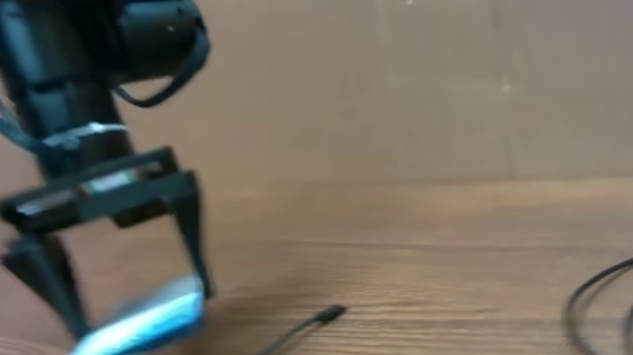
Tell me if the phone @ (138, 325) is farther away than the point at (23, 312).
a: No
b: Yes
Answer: a
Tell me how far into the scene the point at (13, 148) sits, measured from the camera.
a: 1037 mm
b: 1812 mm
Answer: a
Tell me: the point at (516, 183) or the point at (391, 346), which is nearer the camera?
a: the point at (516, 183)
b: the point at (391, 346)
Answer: b
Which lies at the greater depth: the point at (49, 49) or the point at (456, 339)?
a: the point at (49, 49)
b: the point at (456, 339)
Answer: b
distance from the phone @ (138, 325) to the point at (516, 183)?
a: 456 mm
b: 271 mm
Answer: a
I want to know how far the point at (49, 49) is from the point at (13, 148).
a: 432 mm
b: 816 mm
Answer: b
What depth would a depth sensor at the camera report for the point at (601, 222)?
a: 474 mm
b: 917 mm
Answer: a
